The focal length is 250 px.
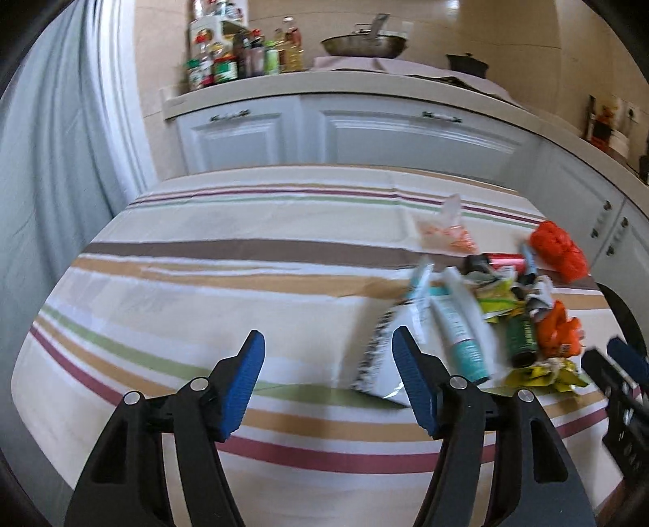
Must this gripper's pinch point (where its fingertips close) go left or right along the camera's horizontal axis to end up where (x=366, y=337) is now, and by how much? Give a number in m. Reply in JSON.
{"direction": "right", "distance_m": 0.027}

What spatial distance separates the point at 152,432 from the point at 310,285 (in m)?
0.161

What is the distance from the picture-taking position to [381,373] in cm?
12.9

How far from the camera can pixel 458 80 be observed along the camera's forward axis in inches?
19.25

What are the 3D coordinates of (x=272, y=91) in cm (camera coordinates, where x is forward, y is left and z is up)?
(51.5, 14.7, 47.8)

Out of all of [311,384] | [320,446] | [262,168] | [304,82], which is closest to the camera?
[320,446]

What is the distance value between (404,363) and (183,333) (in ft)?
0.520

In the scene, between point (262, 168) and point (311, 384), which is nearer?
point (311, 384)

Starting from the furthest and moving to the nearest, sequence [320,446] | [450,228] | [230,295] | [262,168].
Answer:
[262,168] > [450,228] > [230,295] > [320,446]

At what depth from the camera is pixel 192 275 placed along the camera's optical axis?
210mm

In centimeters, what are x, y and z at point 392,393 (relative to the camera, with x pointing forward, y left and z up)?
(12.1, -3.5, -6.6)

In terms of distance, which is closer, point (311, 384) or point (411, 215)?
point (311, 384)

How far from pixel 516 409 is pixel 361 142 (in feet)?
2.346

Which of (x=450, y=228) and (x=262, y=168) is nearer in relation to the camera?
(x=450, y=228)

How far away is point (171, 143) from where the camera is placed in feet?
1.931

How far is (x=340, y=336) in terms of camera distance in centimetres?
16.7

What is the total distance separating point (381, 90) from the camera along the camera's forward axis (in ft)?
1.671

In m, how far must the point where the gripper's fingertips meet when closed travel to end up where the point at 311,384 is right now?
0.037

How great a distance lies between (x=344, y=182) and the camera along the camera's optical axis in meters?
0.351

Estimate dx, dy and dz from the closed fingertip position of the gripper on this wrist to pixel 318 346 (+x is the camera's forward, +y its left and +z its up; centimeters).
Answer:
(3.1, 0.6, -1.5)

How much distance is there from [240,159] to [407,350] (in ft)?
2.422

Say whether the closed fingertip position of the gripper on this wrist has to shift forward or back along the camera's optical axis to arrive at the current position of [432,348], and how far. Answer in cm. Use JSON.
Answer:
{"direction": "forward", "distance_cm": 2.7}

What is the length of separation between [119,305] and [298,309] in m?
0.186

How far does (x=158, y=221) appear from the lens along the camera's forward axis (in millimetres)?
293

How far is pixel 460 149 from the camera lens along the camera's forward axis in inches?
24.29

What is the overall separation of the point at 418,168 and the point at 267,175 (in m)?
0.508

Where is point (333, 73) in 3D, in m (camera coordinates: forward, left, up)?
(0.483, -0.014, 0.504)
